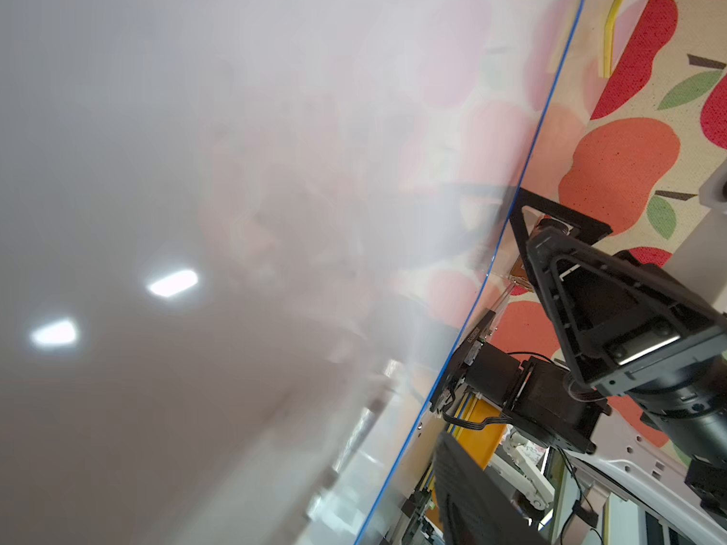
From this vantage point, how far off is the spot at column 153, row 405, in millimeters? It's 65 millimeters away.
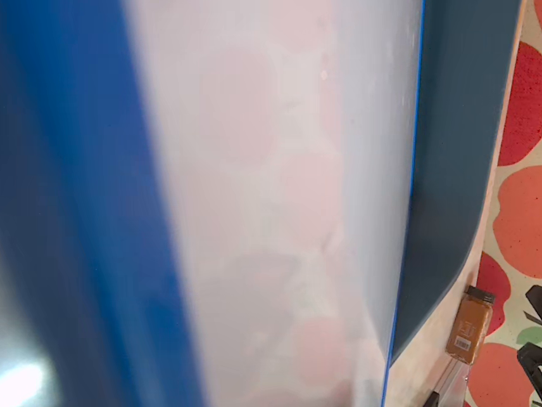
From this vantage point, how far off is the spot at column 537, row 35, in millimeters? It's 559 millimeters away.
